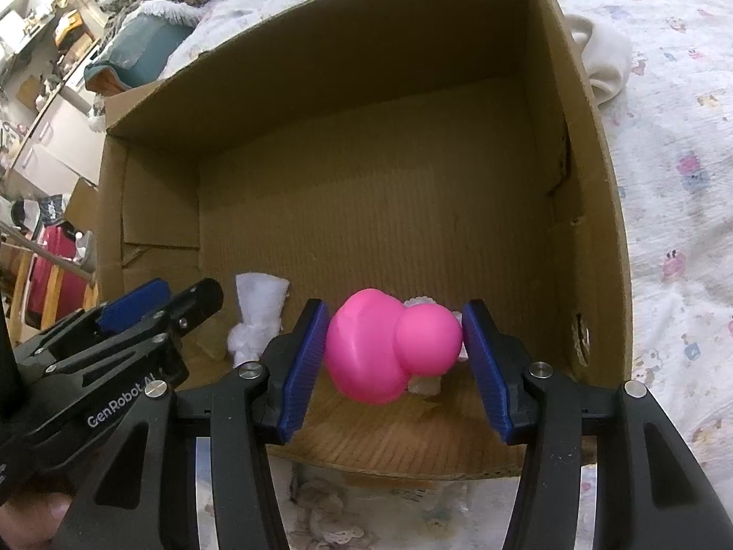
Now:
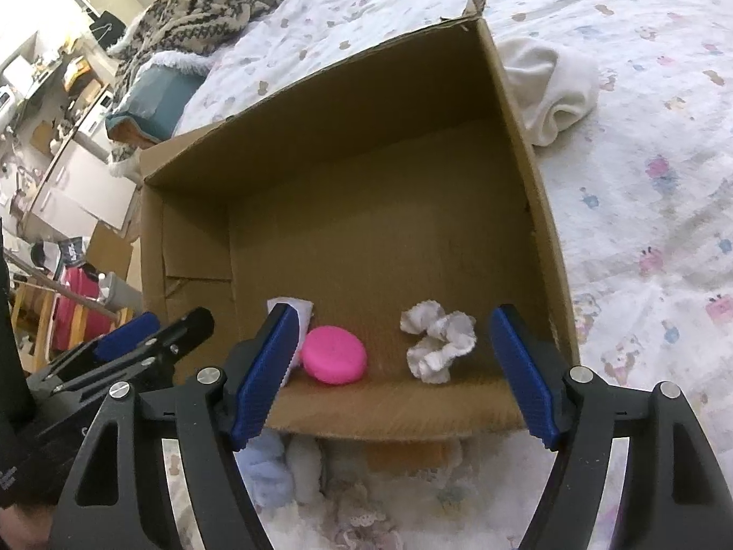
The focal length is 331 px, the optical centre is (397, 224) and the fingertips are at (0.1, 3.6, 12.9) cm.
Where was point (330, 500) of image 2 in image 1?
[301, 507]
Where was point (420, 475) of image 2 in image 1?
[405, 494]
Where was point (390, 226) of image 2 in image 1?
[385, 194]
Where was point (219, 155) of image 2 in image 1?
[191, 100]
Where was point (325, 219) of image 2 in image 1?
[309, 183]
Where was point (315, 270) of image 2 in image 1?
[293, 242]
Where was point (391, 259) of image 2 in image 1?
[384, 233]
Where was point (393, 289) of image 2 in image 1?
[383, 270]
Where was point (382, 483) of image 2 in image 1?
[360, 499]
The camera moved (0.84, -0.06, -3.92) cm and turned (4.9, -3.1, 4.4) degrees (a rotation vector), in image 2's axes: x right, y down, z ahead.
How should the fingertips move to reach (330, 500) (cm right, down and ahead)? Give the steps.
Same point in image 1: (301, 507)
Lens distortion: too large to triangulate
Depth by eye ≈ 17.3 cm
Right of the camera ≈ -4.8 cm
Down from the camera ≈ 19.8 cm
Offset = (right, down, depth) − fingertips = (-4.8, 19.8, 17.3) − (0.1, 3.6, 12.9) = (-4.9, 16.2, 4.4) cm
Would the fingertips close on that exact spot? no
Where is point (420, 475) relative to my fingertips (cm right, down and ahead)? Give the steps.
Same point in image 1: (405, 494)
Lens distortion: too large to triangulate
Depth by eye ≈ 15.7 cm
Right of the camera ≈ 1.4 cm
Down from the camera ≈ 15.1 cm
Offset = (right, down, depth) − fingertips = (1.4, 15.1, 15.7) − (0.1, 3.6, 12.9) = (1.3, 11.5, 2.8) cm
Would the fingertips close on that exact spot? no
